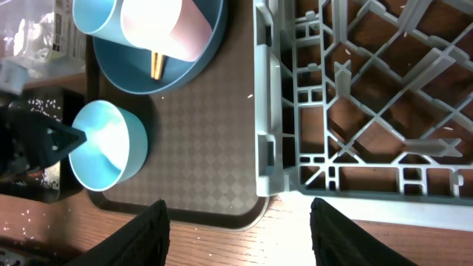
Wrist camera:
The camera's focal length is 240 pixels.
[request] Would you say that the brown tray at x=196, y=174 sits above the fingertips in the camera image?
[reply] yes
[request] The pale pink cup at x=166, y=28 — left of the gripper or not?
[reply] yes
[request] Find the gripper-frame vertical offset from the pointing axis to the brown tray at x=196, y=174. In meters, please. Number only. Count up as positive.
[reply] -0.105
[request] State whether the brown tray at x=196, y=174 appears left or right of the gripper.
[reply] left
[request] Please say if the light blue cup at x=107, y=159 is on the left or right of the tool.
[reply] left
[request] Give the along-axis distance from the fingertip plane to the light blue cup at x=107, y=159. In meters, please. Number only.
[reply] 0.243
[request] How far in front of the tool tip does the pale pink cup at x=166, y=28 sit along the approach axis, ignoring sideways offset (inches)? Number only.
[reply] 6.8
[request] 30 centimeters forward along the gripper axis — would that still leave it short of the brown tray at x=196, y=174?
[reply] no
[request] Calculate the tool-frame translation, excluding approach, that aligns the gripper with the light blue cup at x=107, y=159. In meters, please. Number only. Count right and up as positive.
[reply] -0.197, -0.121
